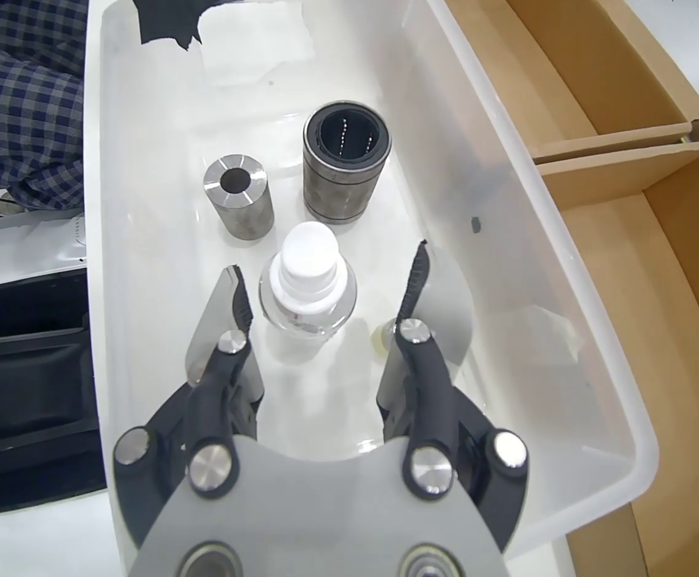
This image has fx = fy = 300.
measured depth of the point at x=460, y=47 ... 6.0 inches
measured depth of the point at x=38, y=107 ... 11.2 inches
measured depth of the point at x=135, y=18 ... 5.0 inches
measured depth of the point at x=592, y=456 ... 5.3 inches
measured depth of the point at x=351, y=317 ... 8.2 inches
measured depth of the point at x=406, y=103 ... 8.2 inches
